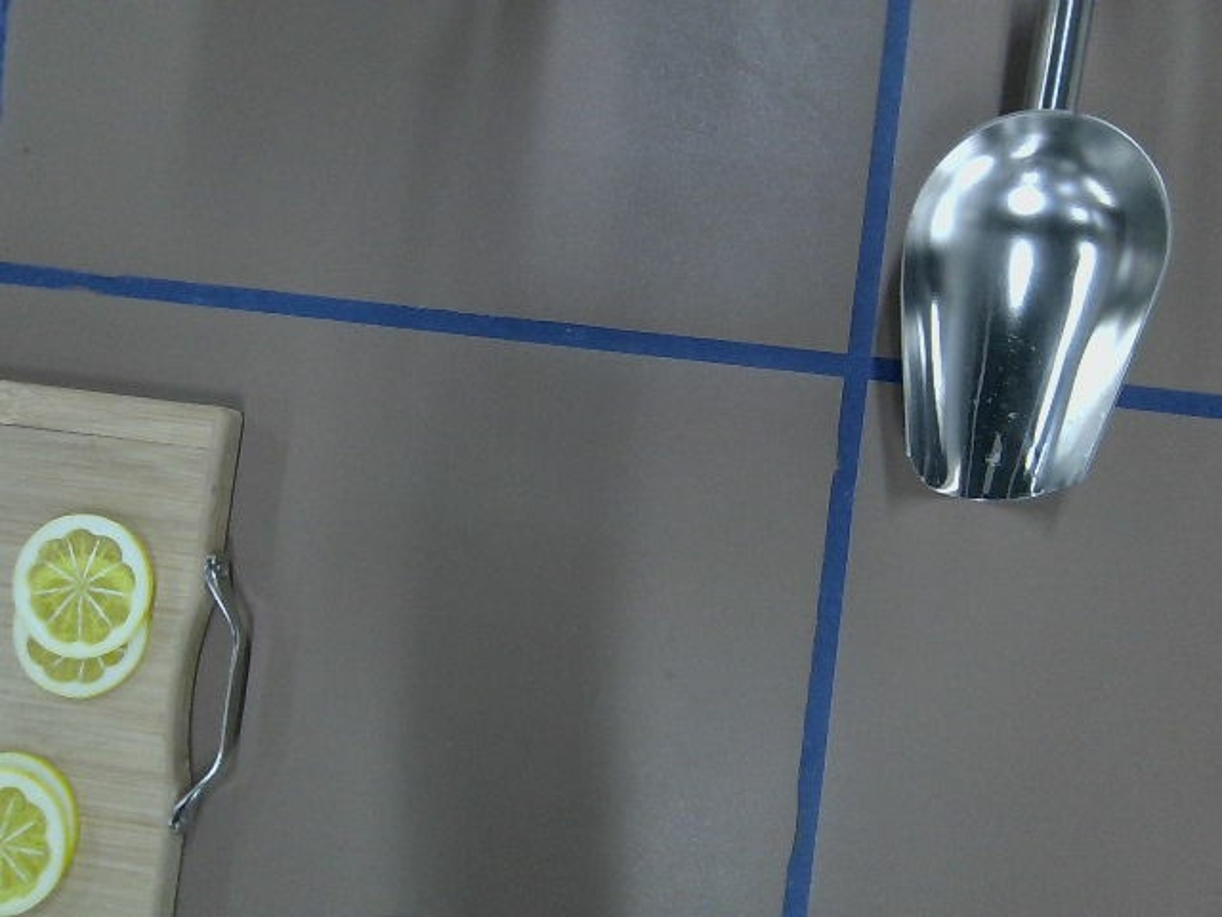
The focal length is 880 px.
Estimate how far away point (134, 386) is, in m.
0.39
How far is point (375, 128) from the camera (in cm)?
38.9
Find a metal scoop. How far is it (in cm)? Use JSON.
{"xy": [1030, 308], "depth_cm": 33.3}
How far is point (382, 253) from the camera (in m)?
0.39
